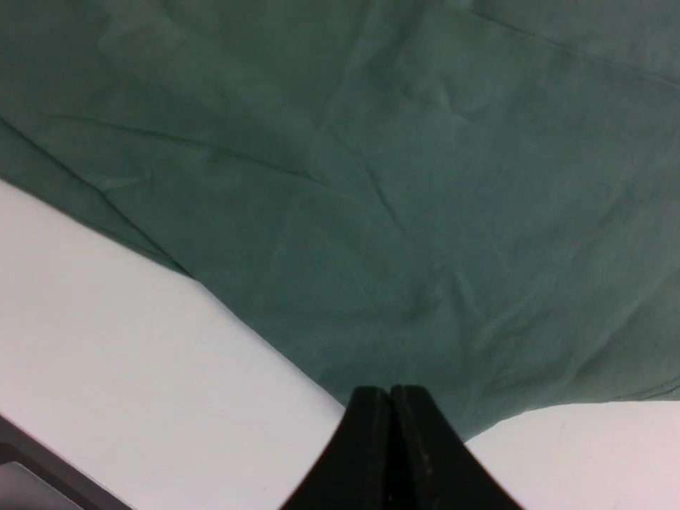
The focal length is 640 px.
When point (631,152) and point (1,258) are compared by camera distance, the farther is point (1,258).
In the real scene, point (203,363) and point (631,152) are separated by 22 centimeters, point to point.
The camera's distance to point (517,40) comes out to 30 centimeters.
The camera sees point (203,363) at a depth of 31 centimeters.
The camera is separated from point (673,204) by 28 centimeters.
Point (386,205) sits 30 centimeters from the camera.
Along the camera's viewing axis, point (522,466) is 28 centimeters out.
